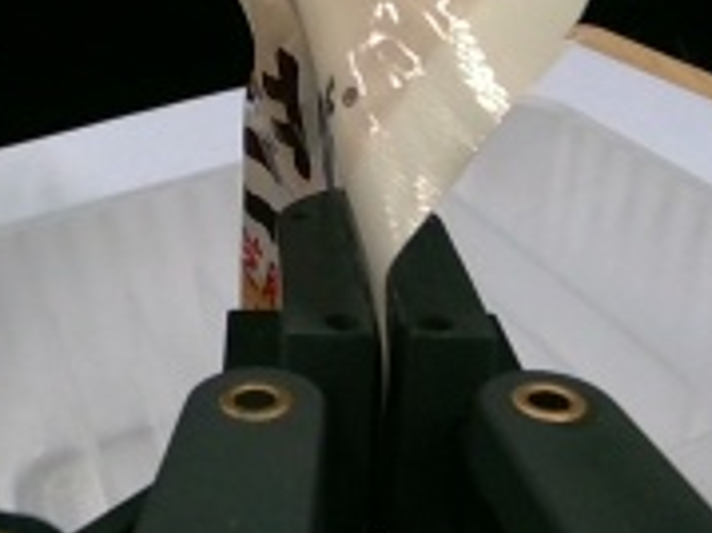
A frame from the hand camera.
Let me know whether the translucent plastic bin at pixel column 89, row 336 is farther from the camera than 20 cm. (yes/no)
yes
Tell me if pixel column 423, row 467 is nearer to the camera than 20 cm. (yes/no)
yes
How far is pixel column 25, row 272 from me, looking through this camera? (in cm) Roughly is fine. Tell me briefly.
It's 27 cm away.
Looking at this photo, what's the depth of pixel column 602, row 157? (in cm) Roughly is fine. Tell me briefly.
It's 30 cm away.
